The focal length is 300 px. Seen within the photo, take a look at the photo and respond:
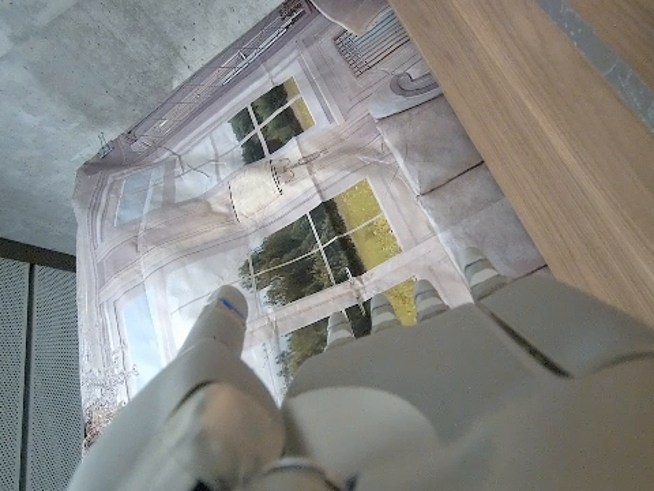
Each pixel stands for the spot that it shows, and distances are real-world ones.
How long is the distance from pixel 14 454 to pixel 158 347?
3.306ft

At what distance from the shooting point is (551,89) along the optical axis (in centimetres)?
27.8

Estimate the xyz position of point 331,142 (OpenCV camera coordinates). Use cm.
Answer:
(1.2, -19.8, 64.2)

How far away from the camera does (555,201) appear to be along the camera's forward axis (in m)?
0.342

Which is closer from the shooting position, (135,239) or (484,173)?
(484,173)

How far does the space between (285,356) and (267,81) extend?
24.40 inches

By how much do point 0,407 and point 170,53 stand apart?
1206 mm

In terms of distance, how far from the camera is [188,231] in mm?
645

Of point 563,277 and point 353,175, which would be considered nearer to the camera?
point 563,277

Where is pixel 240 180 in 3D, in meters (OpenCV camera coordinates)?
(-0.187, -0.130, 0.680)

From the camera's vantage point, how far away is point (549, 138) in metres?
0.307

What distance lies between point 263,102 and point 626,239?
0.722m

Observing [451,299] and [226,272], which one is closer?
[451,299]

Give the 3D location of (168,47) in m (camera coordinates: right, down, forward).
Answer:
(-0.446, -0.515, 0.901)

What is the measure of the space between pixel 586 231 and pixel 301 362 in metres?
0.388

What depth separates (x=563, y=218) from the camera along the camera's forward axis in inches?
13.27

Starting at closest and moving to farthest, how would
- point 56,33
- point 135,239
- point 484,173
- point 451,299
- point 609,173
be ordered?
point 609,173
point 451,299
point 484,173
point 135,239
point 56,33

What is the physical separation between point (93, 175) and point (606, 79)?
108.6cm

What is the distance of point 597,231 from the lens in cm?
29.0

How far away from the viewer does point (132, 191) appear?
77.8 centimetres

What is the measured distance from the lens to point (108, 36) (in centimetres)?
84.0

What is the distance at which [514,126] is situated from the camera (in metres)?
0.362

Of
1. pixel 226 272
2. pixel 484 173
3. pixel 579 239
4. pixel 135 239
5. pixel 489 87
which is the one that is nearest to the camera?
pixel 579 239
